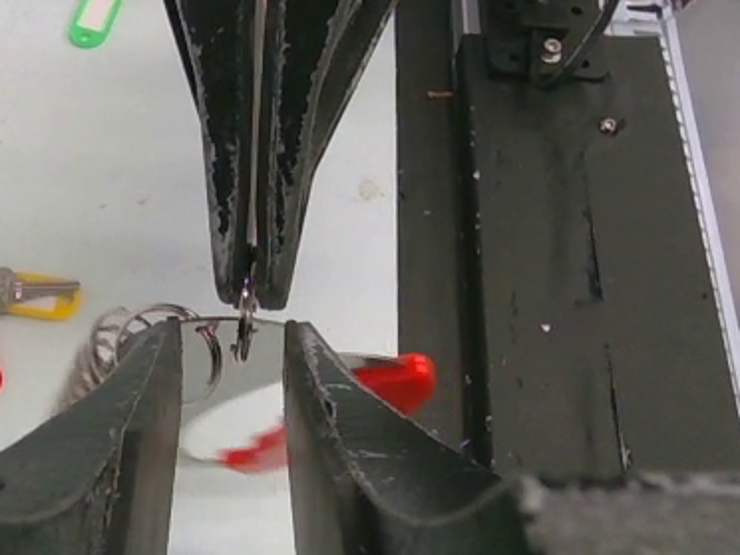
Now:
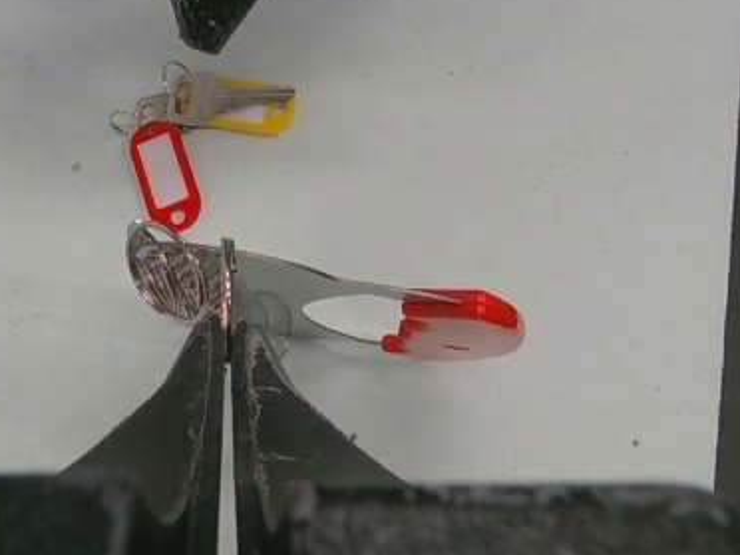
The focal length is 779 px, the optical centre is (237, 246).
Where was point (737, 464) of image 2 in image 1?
hidden
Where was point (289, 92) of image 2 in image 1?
[75, 285]
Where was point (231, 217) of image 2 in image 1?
[28, 390]
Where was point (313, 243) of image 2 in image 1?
hidden
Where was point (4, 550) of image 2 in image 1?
on the gripper
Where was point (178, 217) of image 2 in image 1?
out of view
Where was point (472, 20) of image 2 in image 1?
hidden
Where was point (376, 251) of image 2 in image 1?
hidden
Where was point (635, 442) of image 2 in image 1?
hidden
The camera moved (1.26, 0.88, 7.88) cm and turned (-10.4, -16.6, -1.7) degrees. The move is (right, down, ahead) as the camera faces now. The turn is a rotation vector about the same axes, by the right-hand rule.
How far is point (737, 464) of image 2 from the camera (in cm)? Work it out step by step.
Same point in image 1: hidden, so can't triangulate
Depth by eye ≈ 24.4 cm
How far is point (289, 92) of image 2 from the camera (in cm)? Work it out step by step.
Same point in image 1: (75, 285)
Lens distortion: small
Corrected for the turn = (75, 285) rotated by (10.4, 16.6, 1.7) degrees = (304, 141)
Parallax in y = 141 - 92 = 49 px
Pixels from centre = 141 - 246 = -105 px
Depth = (focal length · move down - pixels from centre · move ahead) / parallax = (779 · 0.88 - (-105) · 7.88) / 49 = (685.52 - (-827.4)) / 49 = 1512.92 / 49 = 30.9 cm
